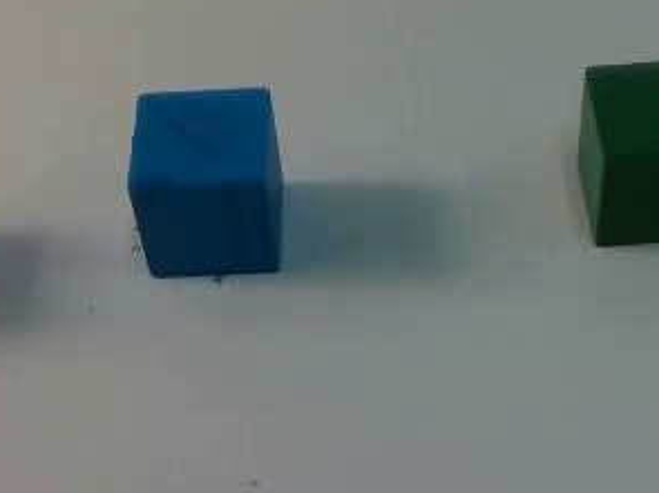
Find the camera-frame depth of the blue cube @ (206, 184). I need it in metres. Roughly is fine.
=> About 0.49 m.
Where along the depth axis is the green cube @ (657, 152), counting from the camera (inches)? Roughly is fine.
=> Looks like 19 in.
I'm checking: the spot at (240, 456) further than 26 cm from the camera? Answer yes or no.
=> yes
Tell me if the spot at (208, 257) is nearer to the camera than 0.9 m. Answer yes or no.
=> yes
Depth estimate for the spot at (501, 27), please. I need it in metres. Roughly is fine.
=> Depth: 0.61 m.
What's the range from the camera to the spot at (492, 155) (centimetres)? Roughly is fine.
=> I'd say 56 cm.
